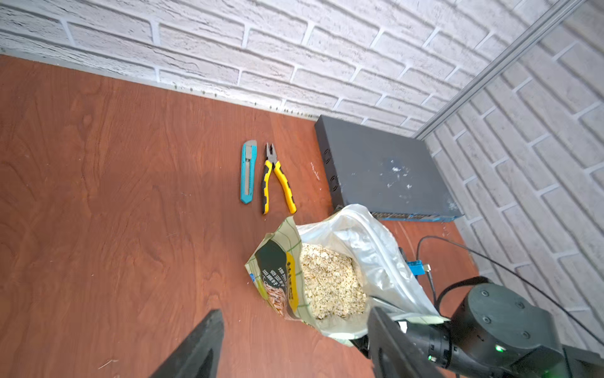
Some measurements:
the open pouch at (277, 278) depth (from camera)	23.3 cm
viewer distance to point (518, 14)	54.1 cm
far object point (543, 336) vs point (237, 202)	point (237, 202)
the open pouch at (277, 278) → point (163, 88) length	50.1 cm
